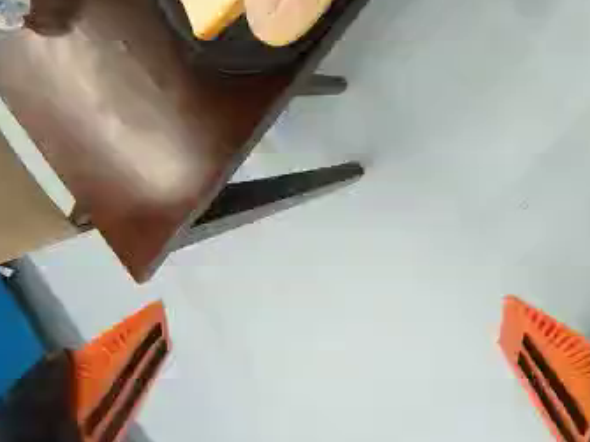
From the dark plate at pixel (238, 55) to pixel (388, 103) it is 76 cm.
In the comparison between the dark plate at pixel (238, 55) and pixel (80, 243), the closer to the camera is the dark plate at pixel (238, 55).
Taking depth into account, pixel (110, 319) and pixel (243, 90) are 172 cm apart.
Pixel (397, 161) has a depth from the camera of 112 cm.
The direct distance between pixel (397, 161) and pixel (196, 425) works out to 137 cm.
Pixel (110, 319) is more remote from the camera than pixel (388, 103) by 79 cm.
